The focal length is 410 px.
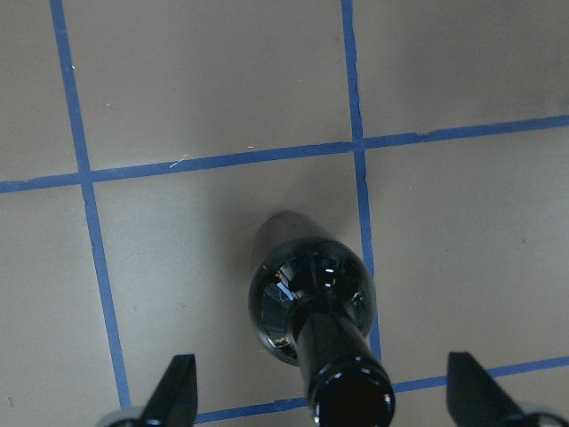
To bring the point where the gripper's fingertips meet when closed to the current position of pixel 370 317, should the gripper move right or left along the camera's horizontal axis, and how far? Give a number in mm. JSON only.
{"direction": "right", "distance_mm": 34}

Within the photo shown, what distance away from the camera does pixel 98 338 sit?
37.6 cm

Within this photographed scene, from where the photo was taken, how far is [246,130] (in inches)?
14.21

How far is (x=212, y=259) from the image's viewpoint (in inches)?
14.72

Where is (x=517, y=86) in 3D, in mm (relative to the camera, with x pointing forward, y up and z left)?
(374, 115, -209)

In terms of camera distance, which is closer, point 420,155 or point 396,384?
point 420,155

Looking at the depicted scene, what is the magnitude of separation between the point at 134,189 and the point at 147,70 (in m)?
0.102

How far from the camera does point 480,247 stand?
1.284ft

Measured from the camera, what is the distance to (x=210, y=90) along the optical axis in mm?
354

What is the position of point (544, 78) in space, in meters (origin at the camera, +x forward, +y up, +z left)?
(0.375, 0.123, -0.234)

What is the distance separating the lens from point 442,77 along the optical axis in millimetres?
368

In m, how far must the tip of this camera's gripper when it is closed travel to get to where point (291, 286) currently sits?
0.057

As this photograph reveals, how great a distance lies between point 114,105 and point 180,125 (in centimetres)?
5.7

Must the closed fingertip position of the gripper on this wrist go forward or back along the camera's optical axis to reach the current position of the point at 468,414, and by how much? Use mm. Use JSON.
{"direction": "back", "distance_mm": 32}

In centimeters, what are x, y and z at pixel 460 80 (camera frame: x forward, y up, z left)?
(36.9, 11.9, -15.4)

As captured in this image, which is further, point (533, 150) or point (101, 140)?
point (533, 150)

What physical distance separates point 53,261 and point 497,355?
1.408 ft

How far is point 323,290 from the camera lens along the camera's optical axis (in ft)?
0.680

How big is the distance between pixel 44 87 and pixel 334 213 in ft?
0.890

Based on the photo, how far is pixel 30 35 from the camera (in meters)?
0.338

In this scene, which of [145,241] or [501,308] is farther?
[501,308]

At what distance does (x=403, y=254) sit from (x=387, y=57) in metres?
0.179

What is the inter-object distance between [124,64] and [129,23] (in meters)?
0.034

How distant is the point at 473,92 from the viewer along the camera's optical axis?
371mm

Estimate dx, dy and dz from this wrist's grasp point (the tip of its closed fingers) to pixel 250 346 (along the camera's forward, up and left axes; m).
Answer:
(0.227, -0.067, 0.048)
